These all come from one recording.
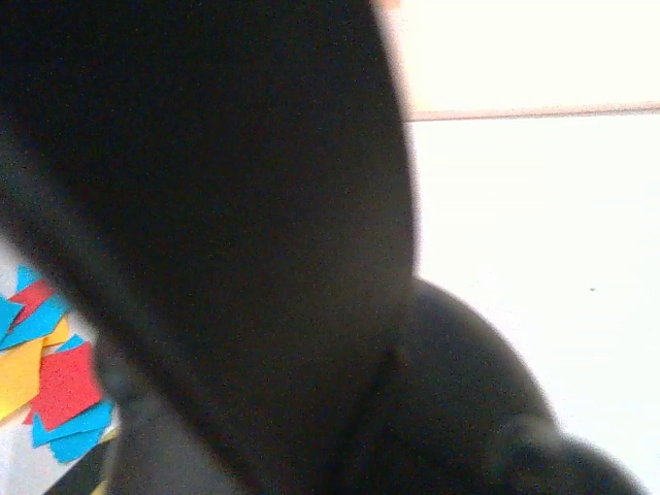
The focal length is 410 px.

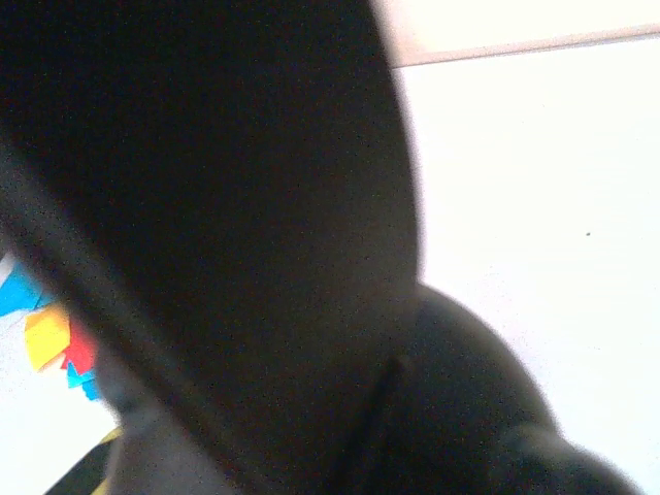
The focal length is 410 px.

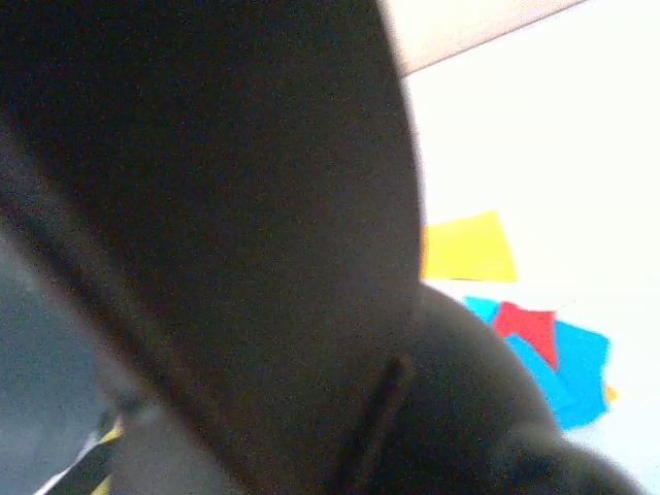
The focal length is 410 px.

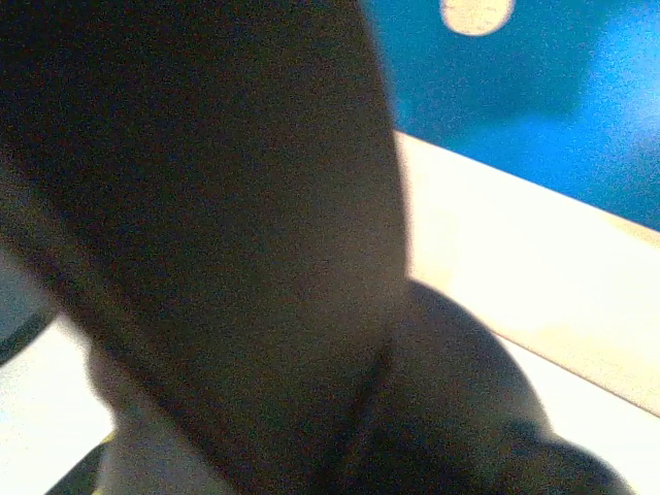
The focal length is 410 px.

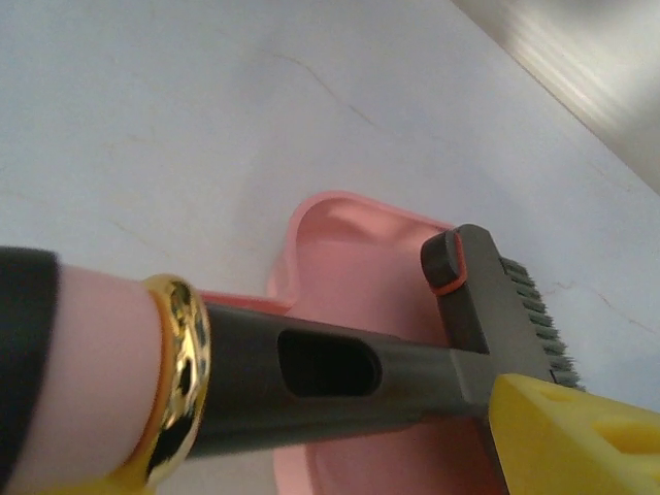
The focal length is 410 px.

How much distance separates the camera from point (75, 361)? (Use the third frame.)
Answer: The camera is 33.4 cm from point (75, 361).
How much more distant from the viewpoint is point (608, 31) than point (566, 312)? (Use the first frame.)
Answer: 10.2 cm more distance.
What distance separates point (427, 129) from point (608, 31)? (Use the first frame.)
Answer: Roughly 19.3 cm in a straight line.
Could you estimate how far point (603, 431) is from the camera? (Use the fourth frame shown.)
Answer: Depth: 28.0 cm.
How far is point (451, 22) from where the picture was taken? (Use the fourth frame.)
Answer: The depth is 22.8 cm.
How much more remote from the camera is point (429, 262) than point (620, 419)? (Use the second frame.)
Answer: By about 8.0 cm.
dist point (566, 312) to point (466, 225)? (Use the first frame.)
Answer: Around 10.6 cm.
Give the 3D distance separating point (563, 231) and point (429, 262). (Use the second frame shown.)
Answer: 10.2 cm or so.
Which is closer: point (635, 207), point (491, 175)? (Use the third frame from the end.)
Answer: Point (635, 207) is nearer.
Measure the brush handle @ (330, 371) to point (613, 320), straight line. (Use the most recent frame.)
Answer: Estimated: 26.6 cm.
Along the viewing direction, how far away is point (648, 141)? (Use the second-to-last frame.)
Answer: Its depth is about 21.0 cm.
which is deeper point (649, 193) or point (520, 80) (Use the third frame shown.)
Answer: Point (520, 80) is farther.
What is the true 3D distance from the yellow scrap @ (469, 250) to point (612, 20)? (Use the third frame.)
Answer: Just about 19.8 cm.
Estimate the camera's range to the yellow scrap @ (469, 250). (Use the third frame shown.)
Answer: Its depth is about 26.9 cm.
